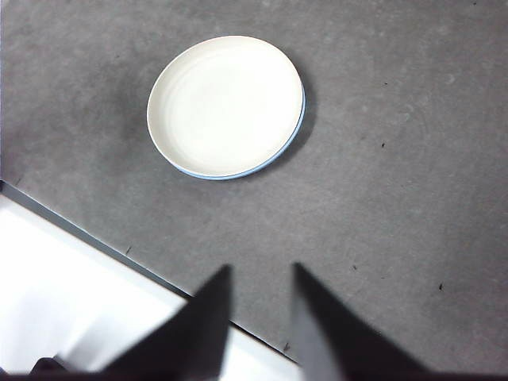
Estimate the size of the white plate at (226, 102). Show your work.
Physical span ≈ 20.1 cm
Edge pixels: (154, 143), (296, 72)
Span in the image = sqrt((296 - 154)^2 + (143 - 72)^2) = 159 px
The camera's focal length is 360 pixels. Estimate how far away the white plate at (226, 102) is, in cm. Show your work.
Distance = focal length * physical span / span in the image = 360 * 20.1 / 159 = 45.5 cm
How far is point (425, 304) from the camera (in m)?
0.348
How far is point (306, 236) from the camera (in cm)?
39.8
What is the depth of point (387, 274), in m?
0.365
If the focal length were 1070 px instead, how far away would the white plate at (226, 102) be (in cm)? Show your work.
Distance = focal length * physical span / span in the image = 1070 * 20.1 / 159 = 135.3 cm
